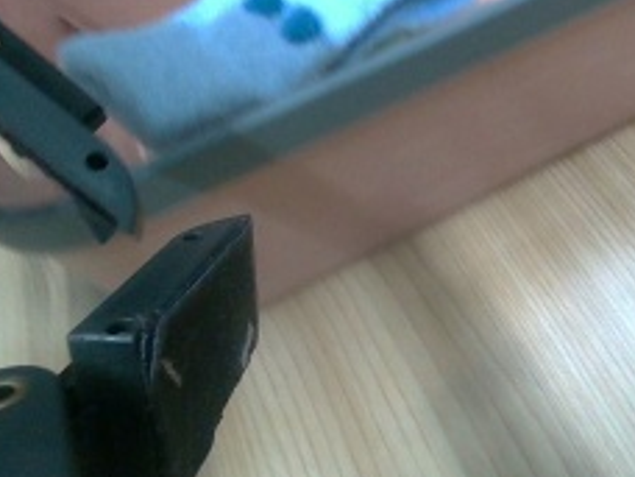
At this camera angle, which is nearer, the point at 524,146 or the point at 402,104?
the point at 402,104

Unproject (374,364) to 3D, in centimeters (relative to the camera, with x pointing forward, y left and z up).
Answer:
(20.2, -1.9, -4.2)

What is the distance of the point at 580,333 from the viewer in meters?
0.185

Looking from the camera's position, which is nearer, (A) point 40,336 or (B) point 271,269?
(B) point 271,269

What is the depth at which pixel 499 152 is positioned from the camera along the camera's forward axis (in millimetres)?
201

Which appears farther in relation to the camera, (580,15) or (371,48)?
(371,48)

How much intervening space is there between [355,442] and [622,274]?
0.103 m

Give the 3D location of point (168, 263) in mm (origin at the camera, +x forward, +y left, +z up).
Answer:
(73, 17, -3)

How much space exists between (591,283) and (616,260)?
0.49 inches

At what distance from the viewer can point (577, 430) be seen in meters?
0.170

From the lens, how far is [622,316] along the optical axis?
183 millimetres

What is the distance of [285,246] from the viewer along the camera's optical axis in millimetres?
198

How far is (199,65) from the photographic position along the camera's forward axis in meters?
0.189

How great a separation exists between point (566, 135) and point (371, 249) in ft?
0.270

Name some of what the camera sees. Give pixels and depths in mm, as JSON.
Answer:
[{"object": "pink tub", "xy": [605, 73], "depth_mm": 187}, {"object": "light blue glove", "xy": [285, 1], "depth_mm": 200}]

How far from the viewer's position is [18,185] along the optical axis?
19.0 centimetres

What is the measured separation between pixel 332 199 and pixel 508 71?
0.065 m

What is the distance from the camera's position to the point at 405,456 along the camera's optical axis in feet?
0.600
